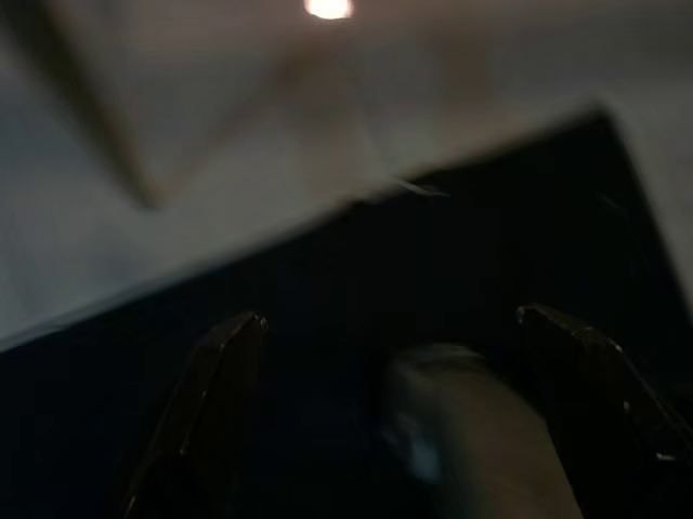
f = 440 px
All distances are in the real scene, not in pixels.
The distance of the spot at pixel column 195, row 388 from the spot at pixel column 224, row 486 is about 2 cm.
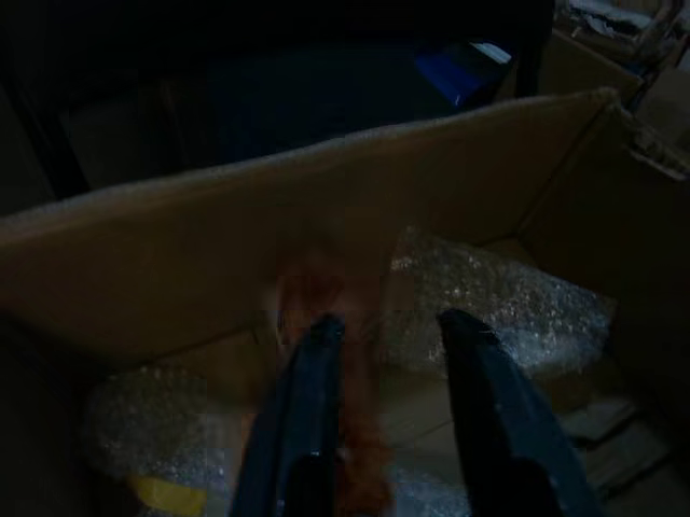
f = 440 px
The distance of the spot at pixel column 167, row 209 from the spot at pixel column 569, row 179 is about 30 cm.
